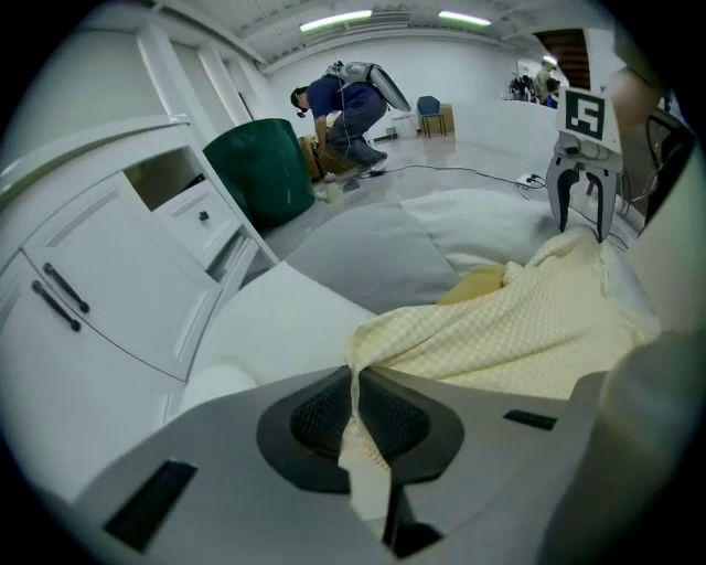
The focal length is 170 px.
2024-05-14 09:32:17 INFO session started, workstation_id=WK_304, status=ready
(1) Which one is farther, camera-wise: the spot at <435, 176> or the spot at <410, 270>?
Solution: the spot at <435, 176>
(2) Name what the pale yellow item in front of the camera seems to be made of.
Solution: Textured woven fabric
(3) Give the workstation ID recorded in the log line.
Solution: The workstation ID is WK_304.
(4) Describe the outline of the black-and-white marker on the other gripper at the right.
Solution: The marker is square.
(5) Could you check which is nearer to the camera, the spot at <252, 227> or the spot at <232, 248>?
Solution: the spot at <232, 248>
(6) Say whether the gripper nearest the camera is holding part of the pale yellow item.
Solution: Yes, the nearest gripper is pinching part of it.
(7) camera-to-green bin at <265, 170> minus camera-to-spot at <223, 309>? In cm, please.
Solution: ~57.8 cm
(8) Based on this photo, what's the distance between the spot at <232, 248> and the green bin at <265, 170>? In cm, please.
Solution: ~65.1 cm
